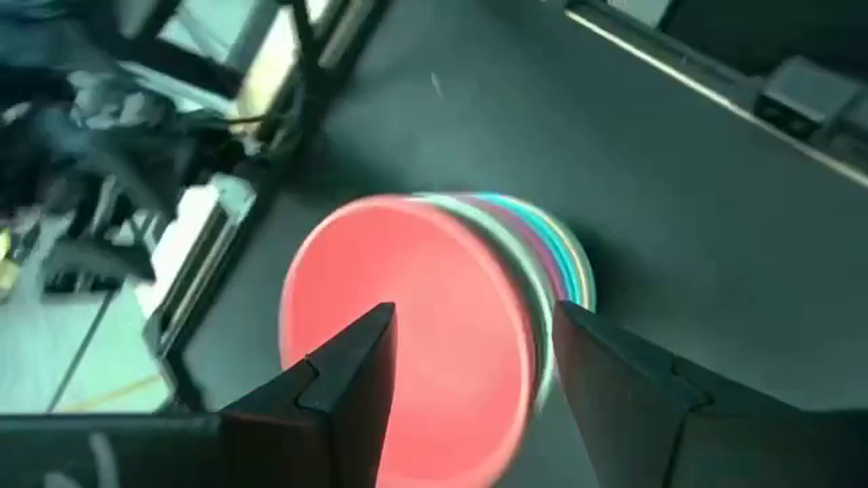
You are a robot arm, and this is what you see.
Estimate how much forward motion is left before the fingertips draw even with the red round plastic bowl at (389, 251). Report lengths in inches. 5.0 in
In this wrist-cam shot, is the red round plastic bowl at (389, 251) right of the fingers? No
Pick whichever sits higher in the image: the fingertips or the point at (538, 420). The fingertips
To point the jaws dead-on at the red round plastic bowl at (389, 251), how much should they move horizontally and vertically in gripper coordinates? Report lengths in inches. Left: 1.4 in, then down: 1.1 in
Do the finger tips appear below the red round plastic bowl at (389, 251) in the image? Yes
